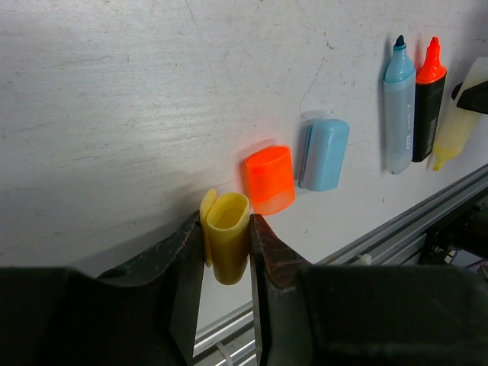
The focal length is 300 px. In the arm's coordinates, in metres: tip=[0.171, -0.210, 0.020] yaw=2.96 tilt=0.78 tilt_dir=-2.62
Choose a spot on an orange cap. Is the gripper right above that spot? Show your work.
Orange cap: pixel (270, 178)
Where the gripper would land: (216, 211)
Offset right in the picture ≈ 0.023 m
Offset up in the picture ≈ 0.017 m
Picture right, in the arm's axes = (cos(yaw), sin(yaw)) = (cos(2.96), sin(2.96)) = (-0.984, 0.181)
Picture up, in the arm's axes = (-sin(yaw), cos(yaw)) = (-0.181, -0.984)
Move = offset right * picture right + offset up * picture up = 0.023 * (-0.984, 0.181) + 0.017 * (-0.181, -0.984) = (-0.026, -0.013) m
Goal = tip + move = (0.171, -0.210) + (-0.026, -0.013) = (0.145, -0.223) m
Length of the move = sqrt((-0.026)^2 + (-0.013)^2) = 0.029 m
Lined up (within 0.02 m)? 0.029 >= 0.02, so no
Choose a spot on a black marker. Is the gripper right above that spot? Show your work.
Black marker: pixel (428, 103)
Where the gripper would land: (216, 211)
Offset right in the picture ≈ 0.172 m
Offset up in the picture ≈ 0.043 m
Picture right, in the arm's axes = (cos(yaw), sin(yaw)) = (cos(2.96), sin(2.96)) = (-0.984, 0.181)
Picture up, in the arm's axes = (-sin(yaw), cos(yaw)) = (-0.181, -0.984)
Move = offset right * picture right + offset up * picture up = 0.172 * (-0.984, 0.181) + 0.043 * (-0.181, -0.984) = (-0.177, -0.011) m
Goal = tip + move = (0.171, -0.210) + (-0.177, -0.011) = (-0.006, -0.221) m
Length of the move = sqrt((-0.177)^2 + (-0.011)^2) = 0.177 m
Lined up (within 0.02 m)? 0.177 >= 0.02, so no
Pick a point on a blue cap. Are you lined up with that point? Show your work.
Blue cap: pixel (323, 154)
Where the gripper would land: (216, 211)
Offset right in the picture ≈ 0.060 m
Offset up in the picture ≈ 0.024 m
Picture right, in the arm's axes = (cos(yaw), sin(yaw)) = (cos(2.96), sin(2.96)) = (-0.984, 0.181)
Picture up, in the arm's axes = (-sin(yaw), cos(yaw)) = (-0.181, -0.984)
Move = offset right * picture right + offset up * picture up = 0.060 * (-0.984, 0.181) + 0.024 * (-0.181, -0.984) = (-0.063, -0.013) m
Goal = tip + move = (0.171, -0.210) + (-0.063, -0.013) = (0.108, -0.223) m
Length of the move = sqrt((-0.063)^2 + (-0.013)^2) = 0.064 m
Lined up (within 0.02 m)? 0.064 >= 0.02, so no
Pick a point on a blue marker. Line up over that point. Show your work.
Blue marker: pixel (399, 114)
Where the gripper would land: (216, 211)
Offset right in the picture ≈ 0.140 m
Offset up in the picture ≈ 0.037 m
Picture right, in the arm's axes = (cos(yaw), sin(yaw)) = (cos(2.96), sin(2.96)) = (-0.984, 0.181)
Picture up, in the arm's axes = (-sin(yaw), cos(yaw)) = (-0.181, -0.984)
Move = offset right * picture right + offset up * picture up = 0.140 * (-0.984, 0.181) + 0.037 * (-0.181, -0.984) = (-0.144, -0.011) m
Goal = tip + move = (0.171, -0.210) + (-0.144, -0.011) = (0.027, -0.221) m
Length of the move = sqrt((-0.144)^2 + (-0.011)^2) = 0.144 m
Lined up already (within 0.02 m)? 0.144 >= 0.02, so no
